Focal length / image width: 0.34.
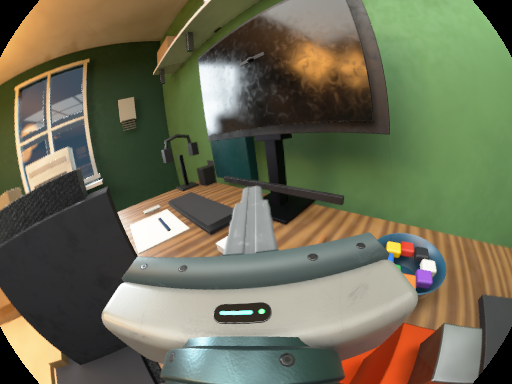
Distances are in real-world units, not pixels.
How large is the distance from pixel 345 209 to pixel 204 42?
1631mm

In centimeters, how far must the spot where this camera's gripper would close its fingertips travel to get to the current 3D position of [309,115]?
34.3

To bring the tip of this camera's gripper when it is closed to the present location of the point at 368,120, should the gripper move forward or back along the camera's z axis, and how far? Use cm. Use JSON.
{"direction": "forward", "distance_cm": 11.7}

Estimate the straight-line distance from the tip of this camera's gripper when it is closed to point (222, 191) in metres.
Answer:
0.799

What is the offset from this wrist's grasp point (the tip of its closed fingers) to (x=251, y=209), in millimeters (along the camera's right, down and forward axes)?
(-1, 10, -61)

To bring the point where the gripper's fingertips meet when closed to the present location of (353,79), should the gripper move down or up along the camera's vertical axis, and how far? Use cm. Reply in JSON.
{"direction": "up", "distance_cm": 27.2}

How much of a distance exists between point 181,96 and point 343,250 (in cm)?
201.9

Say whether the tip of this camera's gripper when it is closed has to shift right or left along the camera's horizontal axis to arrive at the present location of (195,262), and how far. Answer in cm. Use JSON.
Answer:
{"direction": "left", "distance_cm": 2.5}

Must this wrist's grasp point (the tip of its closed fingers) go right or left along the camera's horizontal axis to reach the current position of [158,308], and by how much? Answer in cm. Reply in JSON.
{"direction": "left", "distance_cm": 3.3}

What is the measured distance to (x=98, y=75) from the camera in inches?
46.64

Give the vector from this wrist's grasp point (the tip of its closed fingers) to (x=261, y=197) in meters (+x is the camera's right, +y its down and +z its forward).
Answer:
(0.009, 0.000, -0.038)

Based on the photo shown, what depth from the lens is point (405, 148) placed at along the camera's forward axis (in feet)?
1.626

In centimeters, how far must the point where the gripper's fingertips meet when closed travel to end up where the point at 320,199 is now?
34.9

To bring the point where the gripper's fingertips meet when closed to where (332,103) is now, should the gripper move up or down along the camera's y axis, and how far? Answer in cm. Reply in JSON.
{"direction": "up", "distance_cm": 22.8}

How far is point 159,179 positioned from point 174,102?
1.051m

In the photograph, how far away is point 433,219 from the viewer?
1.517 feet

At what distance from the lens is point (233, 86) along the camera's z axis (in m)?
0.582

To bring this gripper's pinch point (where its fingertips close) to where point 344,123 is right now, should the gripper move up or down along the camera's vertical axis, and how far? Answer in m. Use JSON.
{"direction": "up", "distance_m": 0.183}

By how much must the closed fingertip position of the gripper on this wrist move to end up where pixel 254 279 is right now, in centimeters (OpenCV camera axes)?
(0.3, 2.9, -14.7)

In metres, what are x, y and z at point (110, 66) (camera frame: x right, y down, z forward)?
(-1.879, -1.621, 1.258)
